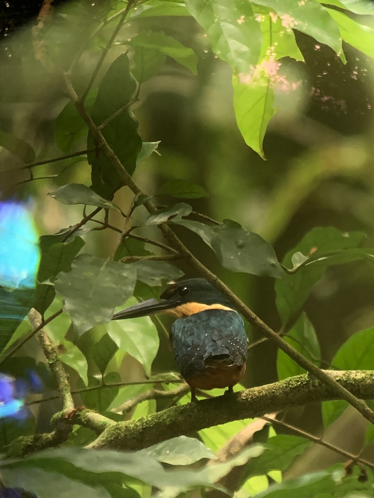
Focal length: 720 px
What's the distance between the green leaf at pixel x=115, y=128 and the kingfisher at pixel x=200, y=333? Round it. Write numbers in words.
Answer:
Seventeen centimetres
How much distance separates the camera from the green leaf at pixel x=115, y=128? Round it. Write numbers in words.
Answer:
Fifty-three centimetres
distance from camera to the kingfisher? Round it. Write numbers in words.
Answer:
Fifty-three centimetres
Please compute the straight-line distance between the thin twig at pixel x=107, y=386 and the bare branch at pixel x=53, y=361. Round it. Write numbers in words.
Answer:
Five centimetres
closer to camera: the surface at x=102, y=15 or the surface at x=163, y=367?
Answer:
The surface at x=102, y=15
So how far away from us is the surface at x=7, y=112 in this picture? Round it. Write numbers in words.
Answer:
Sixty centimetres
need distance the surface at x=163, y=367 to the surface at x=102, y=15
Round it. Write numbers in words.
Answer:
Thirty-two centimetres
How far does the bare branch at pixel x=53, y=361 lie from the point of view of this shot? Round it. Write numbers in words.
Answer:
Sixty centimetres
